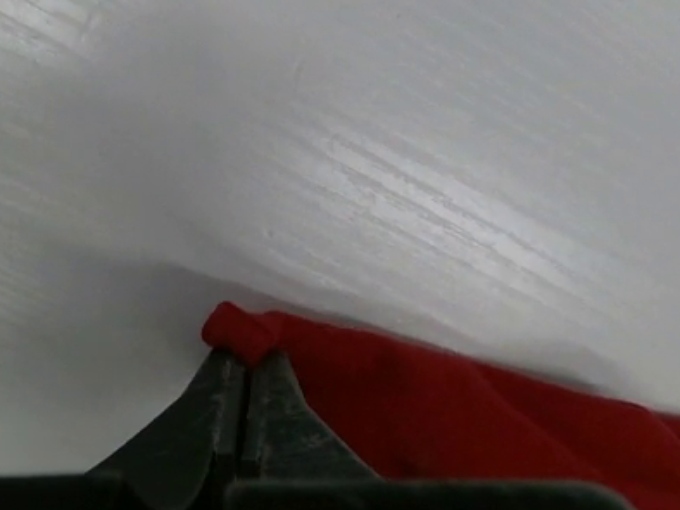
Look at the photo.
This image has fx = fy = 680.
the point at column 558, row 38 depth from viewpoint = 7 in
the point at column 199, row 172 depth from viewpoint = 6 in
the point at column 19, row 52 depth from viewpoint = 5 in
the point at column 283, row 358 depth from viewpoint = 5 in
